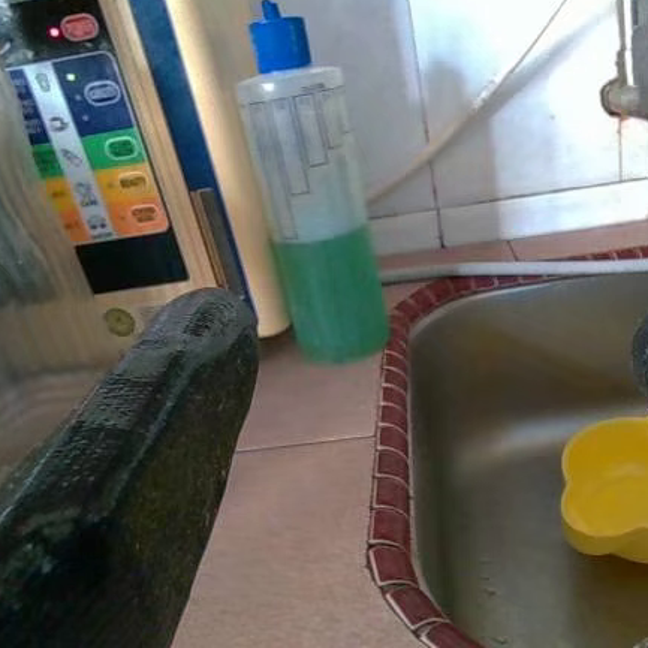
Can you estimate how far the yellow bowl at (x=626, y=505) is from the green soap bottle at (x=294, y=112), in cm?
32.0
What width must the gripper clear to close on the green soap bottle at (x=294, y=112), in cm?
5.5
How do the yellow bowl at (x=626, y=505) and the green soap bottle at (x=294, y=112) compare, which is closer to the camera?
green soap bottle
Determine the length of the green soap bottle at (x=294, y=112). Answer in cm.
20.8
